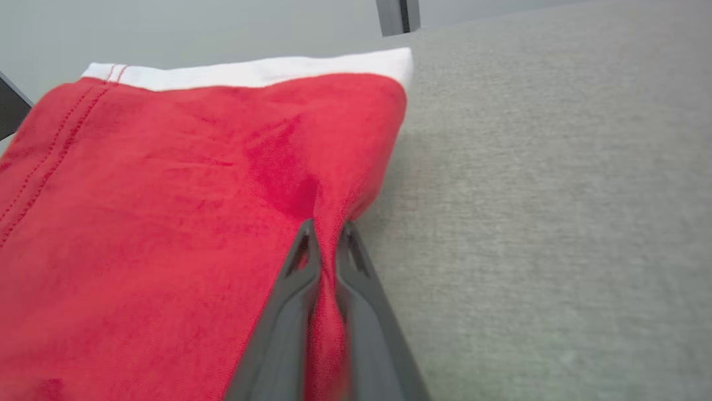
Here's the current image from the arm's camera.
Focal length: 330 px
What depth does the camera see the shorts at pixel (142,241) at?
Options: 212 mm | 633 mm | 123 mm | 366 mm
123 mm

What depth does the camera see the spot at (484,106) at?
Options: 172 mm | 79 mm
172 mm

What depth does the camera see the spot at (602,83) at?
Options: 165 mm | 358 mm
165 mm

